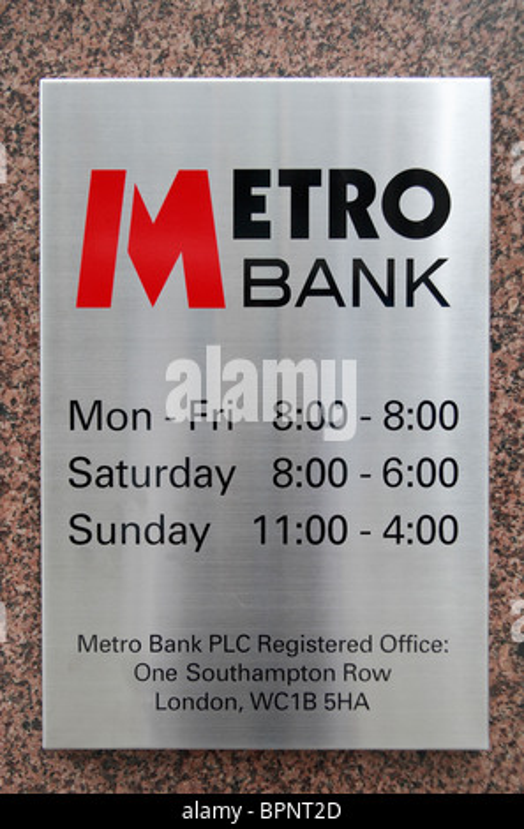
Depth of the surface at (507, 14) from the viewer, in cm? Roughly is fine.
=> 65 centimeters
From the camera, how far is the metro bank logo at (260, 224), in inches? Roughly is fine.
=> 25 inches
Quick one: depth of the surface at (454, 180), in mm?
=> 641 millimeters
